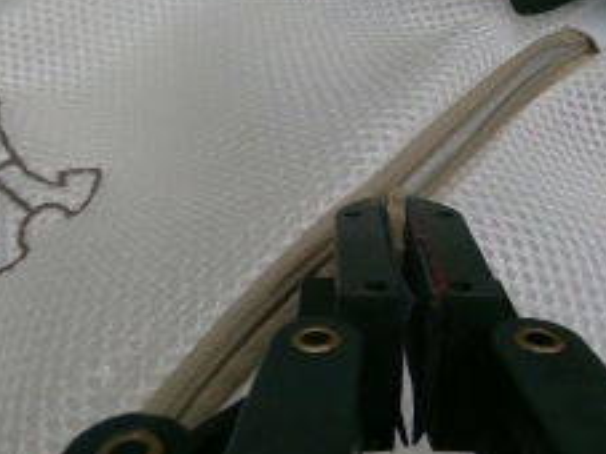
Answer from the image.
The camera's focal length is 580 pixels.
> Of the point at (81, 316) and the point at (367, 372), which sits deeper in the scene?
The point at (81, 316).
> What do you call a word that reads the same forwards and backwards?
A palindrome
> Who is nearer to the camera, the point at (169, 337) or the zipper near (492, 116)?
The point at (169, 337).
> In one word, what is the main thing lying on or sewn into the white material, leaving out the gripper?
Zipper
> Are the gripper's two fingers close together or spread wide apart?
Close together
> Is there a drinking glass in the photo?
No, there isn't one.
